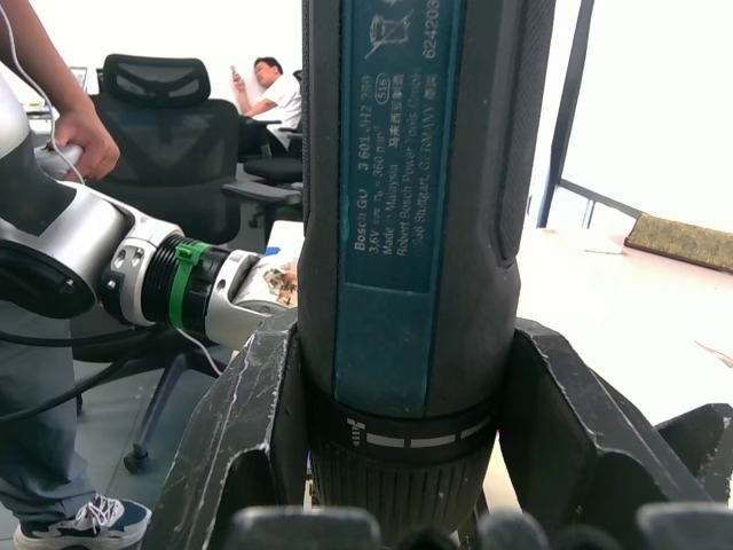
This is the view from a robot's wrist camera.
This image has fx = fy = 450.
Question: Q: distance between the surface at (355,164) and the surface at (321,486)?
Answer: I get 6.2 cm.

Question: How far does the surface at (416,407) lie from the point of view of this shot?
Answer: It's roughly 6.9 cm from the lens.

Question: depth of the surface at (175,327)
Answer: 26.2 cm, roughly.

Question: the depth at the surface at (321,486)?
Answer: Maybe 8.8 cm.

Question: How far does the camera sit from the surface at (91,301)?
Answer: The camera is 24.2 cm from the surface at (91,301).

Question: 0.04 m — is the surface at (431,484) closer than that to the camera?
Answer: No

